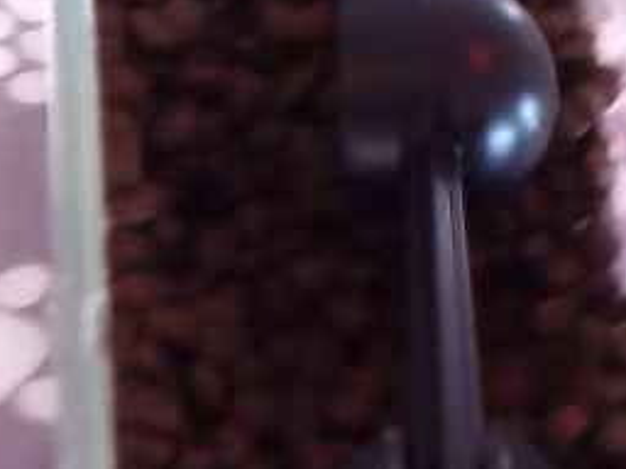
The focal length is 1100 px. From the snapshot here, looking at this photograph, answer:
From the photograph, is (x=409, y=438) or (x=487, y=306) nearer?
(x=409, y=438)

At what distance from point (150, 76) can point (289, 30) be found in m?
0.031

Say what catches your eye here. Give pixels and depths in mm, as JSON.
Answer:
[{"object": "cat food", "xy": [270, 287], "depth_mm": 193}]

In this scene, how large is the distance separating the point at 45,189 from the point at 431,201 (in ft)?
0.347

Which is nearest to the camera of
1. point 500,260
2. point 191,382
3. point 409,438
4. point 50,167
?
point 409,438

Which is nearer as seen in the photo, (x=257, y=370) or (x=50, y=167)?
(x=257, y=370)

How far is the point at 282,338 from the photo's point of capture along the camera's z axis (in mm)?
189

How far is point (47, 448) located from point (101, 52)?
0.241 ft

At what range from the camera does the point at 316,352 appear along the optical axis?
0.189 metres

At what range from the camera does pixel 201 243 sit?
0.194 meters

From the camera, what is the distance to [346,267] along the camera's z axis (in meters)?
0.198

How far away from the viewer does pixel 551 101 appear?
188 mm

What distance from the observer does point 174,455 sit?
173 millimetres

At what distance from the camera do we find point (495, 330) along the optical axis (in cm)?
19.7

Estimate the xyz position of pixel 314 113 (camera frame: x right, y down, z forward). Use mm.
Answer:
(0, -24, 215)

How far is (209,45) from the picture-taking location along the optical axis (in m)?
0.216

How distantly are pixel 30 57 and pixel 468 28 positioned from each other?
0.113 meters

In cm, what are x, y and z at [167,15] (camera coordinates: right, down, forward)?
(-2.7, -4.2, 21.3)
